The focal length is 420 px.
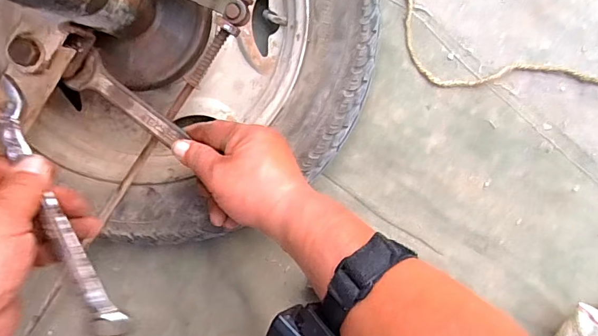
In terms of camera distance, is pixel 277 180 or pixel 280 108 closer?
pixel 277 180

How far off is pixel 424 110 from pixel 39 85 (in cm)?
34.7

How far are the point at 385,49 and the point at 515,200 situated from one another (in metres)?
0.218

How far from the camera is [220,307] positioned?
482 mm

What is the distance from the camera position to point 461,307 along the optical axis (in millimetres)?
214

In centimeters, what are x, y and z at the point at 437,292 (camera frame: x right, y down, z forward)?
(7.7, 6.9, 22.5)

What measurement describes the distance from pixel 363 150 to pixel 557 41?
0.241 m

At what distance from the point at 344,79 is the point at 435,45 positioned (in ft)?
0.432

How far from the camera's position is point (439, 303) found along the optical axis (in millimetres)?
218

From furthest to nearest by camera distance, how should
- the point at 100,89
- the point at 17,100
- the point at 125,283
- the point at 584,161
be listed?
the point at 125,283 > the point at 584,161 > the point at 100,89 > the point at 17,100

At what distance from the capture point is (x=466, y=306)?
8.46 inches

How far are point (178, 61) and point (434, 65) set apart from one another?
258 millimetres

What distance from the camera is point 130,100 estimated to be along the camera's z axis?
378 mm

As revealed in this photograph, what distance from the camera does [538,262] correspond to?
435 millimetres

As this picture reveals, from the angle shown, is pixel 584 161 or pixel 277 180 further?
pixel 584 161

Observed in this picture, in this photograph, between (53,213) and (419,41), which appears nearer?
(53,213)

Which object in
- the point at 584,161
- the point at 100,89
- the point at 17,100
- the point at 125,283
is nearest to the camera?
the point at 17,100

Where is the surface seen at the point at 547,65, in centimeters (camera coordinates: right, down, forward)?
(26.7, -11.0, 43.0)

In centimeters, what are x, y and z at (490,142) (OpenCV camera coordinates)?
(20.9, -2.8, 44.0)

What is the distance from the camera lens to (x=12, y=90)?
0.301m

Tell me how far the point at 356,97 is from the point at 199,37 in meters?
0.151

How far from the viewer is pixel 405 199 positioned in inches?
17.92

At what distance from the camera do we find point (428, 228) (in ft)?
1.485
